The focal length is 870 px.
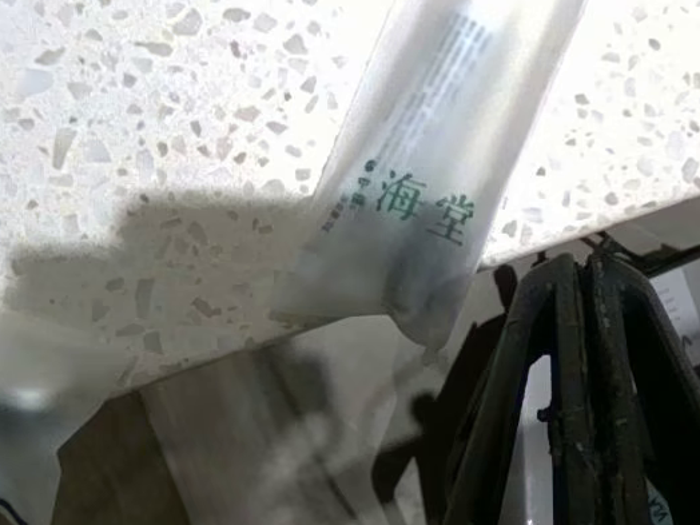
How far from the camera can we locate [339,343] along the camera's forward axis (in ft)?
3.416

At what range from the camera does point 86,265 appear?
0.178 metres

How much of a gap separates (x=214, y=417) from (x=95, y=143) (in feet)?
2.929

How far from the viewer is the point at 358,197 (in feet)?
0.555

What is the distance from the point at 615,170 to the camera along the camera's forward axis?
0.182 metres

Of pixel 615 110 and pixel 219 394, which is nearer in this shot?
pixel 615 110

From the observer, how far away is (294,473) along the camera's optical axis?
1.044 metres

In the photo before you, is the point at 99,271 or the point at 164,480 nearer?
the point at 99,271

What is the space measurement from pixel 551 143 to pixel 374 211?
0.043 m

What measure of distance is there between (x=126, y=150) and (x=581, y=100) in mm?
92

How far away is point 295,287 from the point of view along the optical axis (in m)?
0.176

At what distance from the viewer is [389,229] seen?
166 mm

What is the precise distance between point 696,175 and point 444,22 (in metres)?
0.065

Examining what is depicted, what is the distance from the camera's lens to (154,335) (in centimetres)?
18.0

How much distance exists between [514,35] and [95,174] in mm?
84

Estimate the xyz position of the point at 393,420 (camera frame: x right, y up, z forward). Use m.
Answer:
(0.053, -0.190, 1.049)

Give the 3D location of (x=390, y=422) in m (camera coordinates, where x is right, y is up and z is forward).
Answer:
(0.050, -0.193, 1.049)

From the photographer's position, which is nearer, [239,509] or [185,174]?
[185,174]

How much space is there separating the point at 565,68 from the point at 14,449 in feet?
0.426

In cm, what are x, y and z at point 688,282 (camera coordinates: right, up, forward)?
(33.1, -1.8, 81.4)

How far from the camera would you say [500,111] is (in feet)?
0.548
